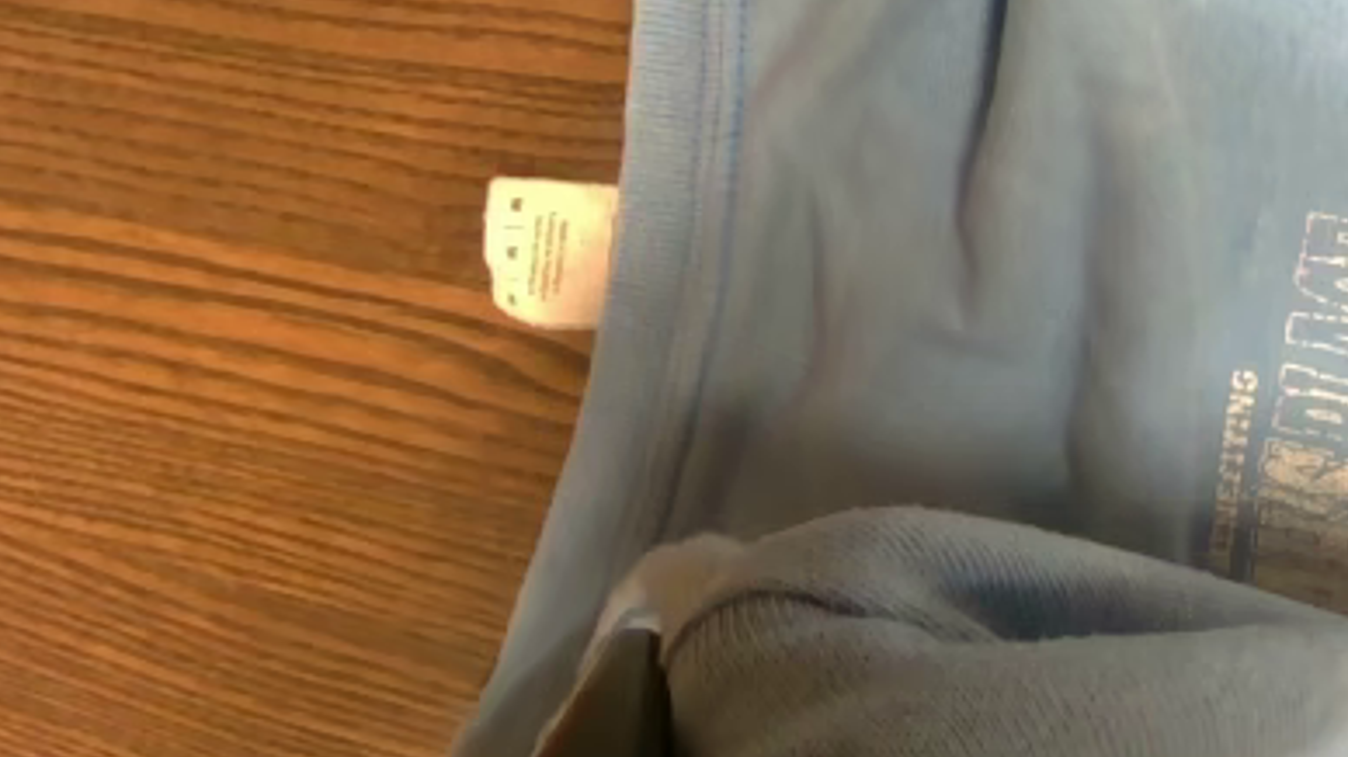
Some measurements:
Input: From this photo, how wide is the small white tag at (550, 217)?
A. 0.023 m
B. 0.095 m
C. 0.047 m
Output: A
